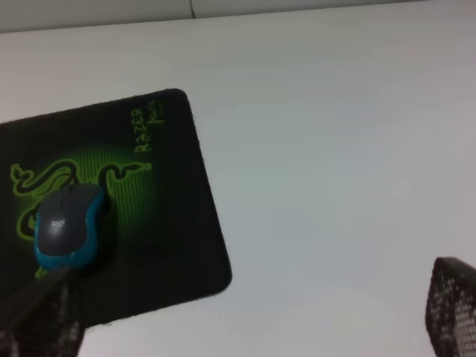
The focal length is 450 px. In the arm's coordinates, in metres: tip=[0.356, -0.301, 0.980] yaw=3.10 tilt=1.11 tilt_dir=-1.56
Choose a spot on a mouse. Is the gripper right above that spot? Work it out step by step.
Mouse: pixel (68, 215)
Where the gripper would land: below the picture
Gap right in the picture ≈ -0.172 m
Gap up in the picture ≈ 0.182 m
Picture right, in the arm's axes = (cos(yaw), sin(yaw)) = (cos(3.10), sin(3.10)) = (-0.999, 0.042)
Picture up, in the arm's axes = (-sin(yaw), cos(yaw)) = (-0.042, -0.999)
Move = gap right · picture right + gap up · picture up = -0.172 · (-0.999, 0.042) + 0.182 · (-0.042, -0.999) = (0.164, -0.189) m
Target = tip + move = (0.356, -0.301) + (0.164, -0.189) = (0.520, -0.490) m
Distance to move = √(0.164² + (-0.189)²) = 0.250 m
Lined up (within 0.02 m)? 0.250 ≥ 0.02, so no
